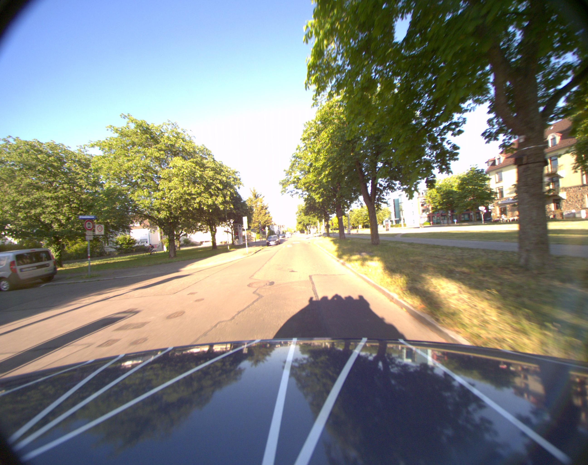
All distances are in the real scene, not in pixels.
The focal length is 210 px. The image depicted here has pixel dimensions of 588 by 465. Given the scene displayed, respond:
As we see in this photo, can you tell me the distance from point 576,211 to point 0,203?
2564 inches

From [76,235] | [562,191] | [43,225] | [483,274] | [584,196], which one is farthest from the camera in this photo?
[562,191]

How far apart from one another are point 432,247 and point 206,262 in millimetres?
14250

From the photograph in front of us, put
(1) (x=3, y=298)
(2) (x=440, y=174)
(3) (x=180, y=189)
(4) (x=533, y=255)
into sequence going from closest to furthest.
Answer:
(4) (x=533, y=255) < (2) (x=440, y=174) < (1) (x=3, y=298) < (3) (x=180, y=189)

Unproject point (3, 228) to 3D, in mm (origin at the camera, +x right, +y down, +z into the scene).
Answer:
(-18540, -394, 13118)

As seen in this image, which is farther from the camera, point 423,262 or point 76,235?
point 76,235

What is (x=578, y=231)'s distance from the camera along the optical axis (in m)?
12.9

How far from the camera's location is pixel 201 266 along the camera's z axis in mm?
13314

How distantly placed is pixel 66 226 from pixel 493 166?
70.0 meters

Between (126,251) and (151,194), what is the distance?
29.2m

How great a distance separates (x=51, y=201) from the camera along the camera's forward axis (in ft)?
52.7

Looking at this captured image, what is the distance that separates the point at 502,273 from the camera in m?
5.13

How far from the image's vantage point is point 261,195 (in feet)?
228

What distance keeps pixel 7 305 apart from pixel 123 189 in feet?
32.2

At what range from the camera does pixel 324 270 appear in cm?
894

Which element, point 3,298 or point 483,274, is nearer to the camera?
point 483,274

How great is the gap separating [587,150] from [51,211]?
4557 centimetres

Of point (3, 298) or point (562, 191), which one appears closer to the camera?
point (3, 298)

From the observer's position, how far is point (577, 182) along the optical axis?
103 feet

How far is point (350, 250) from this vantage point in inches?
532

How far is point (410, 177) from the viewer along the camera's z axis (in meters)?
8.20

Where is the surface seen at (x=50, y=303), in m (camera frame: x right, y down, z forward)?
(-7.88, 2.20, 6.64)

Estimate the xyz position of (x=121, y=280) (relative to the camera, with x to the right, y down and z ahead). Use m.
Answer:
(-8.98, 2.37, 10.64)
